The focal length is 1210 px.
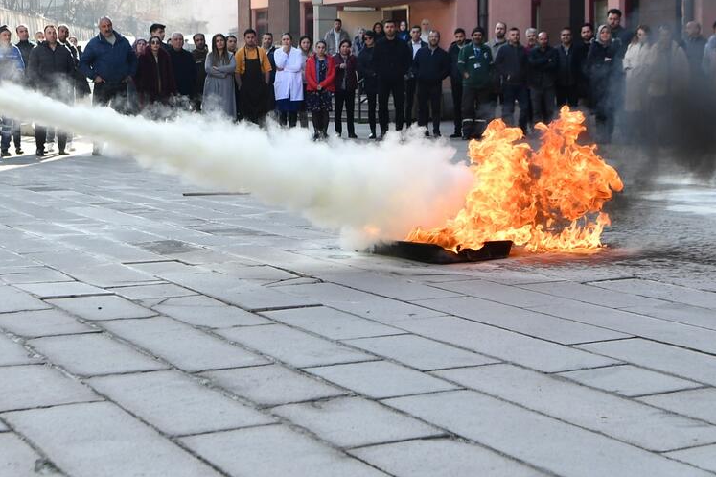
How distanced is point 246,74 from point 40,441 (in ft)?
49.3

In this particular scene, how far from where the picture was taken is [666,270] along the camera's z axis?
713cm

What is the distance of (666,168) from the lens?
1023 centimetres

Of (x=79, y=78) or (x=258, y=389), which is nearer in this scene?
(x=258, y=389)

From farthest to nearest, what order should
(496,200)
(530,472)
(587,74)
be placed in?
(587,74) → (496,200) → (530,472)

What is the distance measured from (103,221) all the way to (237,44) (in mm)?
10871

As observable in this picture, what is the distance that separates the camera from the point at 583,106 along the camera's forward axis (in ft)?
59.0

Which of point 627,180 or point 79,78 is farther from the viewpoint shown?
point 79,78

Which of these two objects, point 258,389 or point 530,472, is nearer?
point 530,472

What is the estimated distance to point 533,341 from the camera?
16.9 feet

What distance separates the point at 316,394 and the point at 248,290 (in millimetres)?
2163

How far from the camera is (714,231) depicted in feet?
29.2

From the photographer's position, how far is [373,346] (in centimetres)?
501

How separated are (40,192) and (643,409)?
9.01m

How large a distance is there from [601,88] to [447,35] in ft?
30.9

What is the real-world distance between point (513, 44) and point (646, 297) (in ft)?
42.4

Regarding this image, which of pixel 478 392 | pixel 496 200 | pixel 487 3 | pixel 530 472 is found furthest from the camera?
pixel 487 3

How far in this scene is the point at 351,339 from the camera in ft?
16.9

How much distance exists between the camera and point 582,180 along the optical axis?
7.96 metres

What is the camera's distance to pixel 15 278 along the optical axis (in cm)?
668

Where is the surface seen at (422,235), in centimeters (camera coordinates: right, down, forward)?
(40, -2, 759)

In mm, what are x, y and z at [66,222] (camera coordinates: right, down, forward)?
(-2283, -127, 9424)

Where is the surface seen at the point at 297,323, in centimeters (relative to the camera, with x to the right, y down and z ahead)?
(-27, 38, 546)
